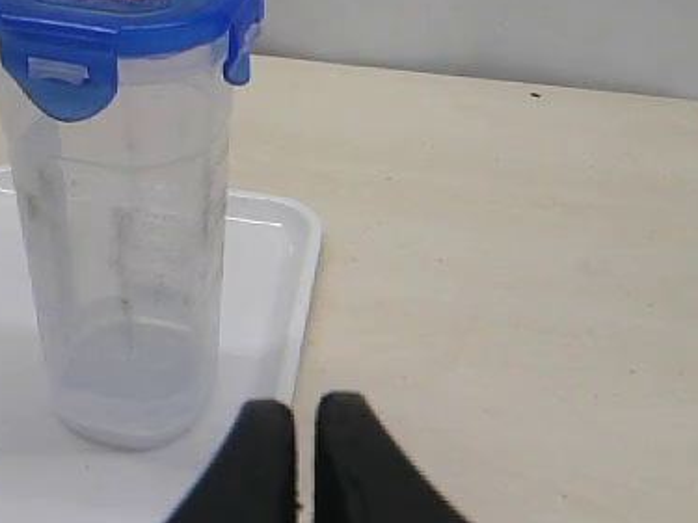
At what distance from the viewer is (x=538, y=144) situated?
0.614 m

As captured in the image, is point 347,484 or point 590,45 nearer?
point 347,484

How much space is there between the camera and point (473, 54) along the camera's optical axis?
2.265 ft

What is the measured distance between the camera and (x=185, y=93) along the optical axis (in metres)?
0.270

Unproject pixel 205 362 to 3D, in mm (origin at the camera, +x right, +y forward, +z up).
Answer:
(-58, 368, -41)

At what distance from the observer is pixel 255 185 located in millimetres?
538

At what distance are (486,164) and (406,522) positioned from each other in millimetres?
515

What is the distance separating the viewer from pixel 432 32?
68.3 centimetres

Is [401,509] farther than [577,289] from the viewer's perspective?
No

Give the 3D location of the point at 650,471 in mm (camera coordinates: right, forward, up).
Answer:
(120, 383, -84)

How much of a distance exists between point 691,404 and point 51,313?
277 millimetres

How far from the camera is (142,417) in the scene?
14.09 inches

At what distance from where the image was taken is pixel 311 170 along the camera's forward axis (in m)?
0.559

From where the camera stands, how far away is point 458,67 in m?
0.698

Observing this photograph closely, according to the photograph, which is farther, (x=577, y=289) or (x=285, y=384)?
(x=577, y=289)

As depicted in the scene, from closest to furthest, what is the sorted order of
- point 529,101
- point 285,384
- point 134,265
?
1. point 134,265
2. point 285,384
3. point 529,101

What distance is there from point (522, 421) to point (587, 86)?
0.374 metres

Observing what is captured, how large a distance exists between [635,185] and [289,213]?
0.222 m

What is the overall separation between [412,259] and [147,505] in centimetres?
20.7

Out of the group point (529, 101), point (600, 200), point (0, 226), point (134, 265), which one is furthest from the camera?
point (529, 101)

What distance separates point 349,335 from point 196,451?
0.333 feet

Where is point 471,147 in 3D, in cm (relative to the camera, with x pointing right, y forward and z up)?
(7.9, 60.3, 7.4)

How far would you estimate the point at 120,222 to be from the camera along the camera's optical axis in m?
0.295
